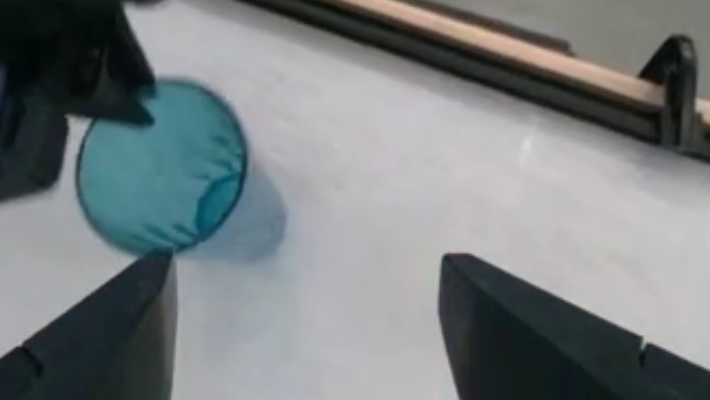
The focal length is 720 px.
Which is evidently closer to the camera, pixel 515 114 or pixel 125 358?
pixel 125 358

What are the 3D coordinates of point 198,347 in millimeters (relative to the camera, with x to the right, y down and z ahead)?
(-106, 99, 480)

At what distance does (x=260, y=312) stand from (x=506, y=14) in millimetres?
1215

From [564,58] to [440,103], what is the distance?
9.2cm

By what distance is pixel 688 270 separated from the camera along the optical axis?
0.486 meters

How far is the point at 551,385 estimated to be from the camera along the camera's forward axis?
79 millimetres

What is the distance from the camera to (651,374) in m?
0.073

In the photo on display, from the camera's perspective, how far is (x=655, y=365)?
7.4cm

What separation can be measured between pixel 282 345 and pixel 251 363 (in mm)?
24

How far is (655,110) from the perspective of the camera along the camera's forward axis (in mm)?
506

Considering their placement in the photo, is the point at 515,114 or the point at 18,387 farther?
the point at 515,114

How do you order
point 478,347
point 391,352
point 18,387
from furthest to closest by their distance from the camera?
point 391,352 → point 478,347 → point 18,387

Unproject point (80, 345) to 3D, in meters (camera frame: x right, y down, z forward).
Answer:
(-0.029, 0.015, 0.074)

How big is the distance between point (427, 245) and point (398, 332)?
0.200ft

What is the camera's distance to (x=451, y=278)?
0.106 metres

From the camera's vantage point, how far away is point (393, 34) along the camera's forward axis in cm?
53.5

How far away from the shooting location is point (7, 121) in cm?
24.6
